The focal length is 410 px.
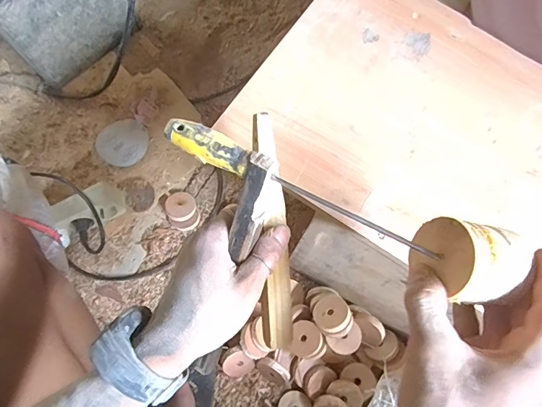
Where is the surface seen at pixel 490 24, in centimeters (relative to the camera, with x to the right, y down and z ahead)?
(25.0, -20.4, 47.1)

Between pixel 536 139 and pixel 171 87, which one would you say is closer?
pixel 536 139

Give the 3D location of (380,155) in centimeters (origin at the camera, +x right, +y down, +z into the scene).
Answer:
(11.1, -4.9, 42.0)

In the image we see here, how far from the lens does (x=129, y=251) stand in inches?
27.63

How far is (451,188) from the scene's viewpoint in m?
0.41

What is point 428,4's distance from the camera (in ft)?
1.61

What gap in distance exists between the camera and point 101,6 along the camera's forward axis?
766 millimetres

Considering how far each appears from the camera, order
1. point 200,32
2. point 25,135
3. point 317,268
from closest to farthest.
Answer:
point 317,268 → point 25,135 → point 200,32

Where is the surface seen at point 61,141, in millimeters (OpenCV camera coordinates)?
(-400, -118, 784)

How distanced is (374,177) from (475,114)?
5.51 inches

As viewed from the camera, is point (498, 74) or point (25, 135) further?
point (25, 135)

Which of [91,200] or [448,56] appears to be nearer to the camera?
[448,56]

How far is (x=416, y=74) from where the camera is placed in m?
0.45

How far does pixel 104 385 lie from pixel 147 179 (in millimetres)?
515

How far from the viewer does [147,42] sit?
880 mm

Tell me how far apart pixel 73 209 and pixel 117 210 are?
72mm

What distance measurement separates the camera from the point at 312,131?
0.42m

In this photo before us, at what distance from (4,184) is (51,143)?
0.24 metres

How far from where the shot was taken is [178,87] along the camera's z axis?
817 mm

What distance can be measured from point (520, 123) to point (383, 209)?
18.8 centimetres

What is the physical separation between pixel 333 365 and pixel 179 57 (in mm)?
666

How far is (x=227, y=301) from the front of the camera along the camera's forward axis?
0.28m

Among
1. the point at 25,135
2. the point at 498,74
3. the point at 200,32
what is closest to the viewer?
the point at 498,74
